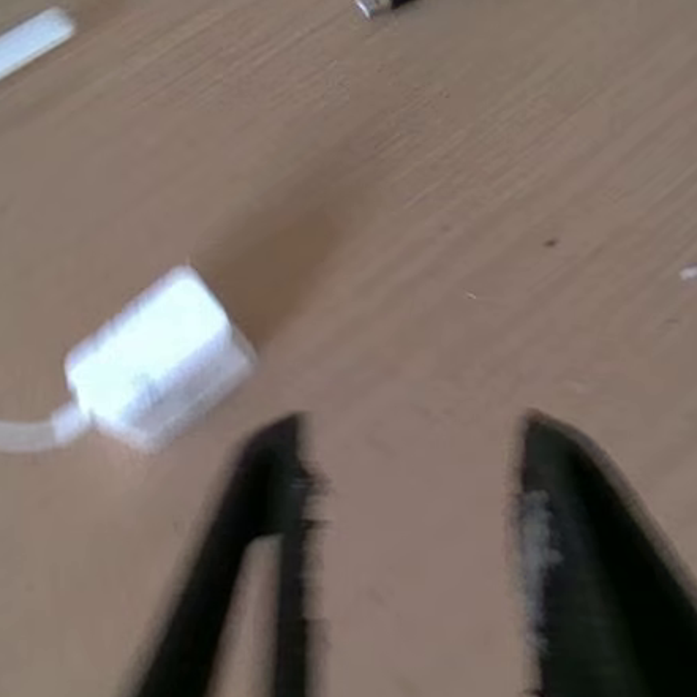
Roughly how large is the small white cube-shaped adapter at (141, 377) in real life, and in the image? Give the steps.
True size: about 6.2 cm
Edge pixels: (91, 418), (223, 312)
Size in pixels = sqrt((223 - 91)^2 + (418 - 312)^2) = 169 px
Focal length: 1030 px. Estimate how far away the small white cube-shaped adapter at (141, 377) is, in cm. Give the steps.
Distance from the camera = focal length * true size / size in pixels = 1030 * 6.2 / 169 = 37.8 cm
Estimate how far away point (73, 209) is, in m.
0.447
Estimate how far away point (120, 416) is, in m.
0.375
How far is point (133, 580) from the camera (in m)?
0.390
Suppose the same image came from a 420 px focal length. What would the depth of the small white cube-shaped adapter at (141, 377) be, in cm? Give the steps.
Distance from the camera = focal length * true size / size in pixels = 420 * 6.2 / 169 = 15.4 cm
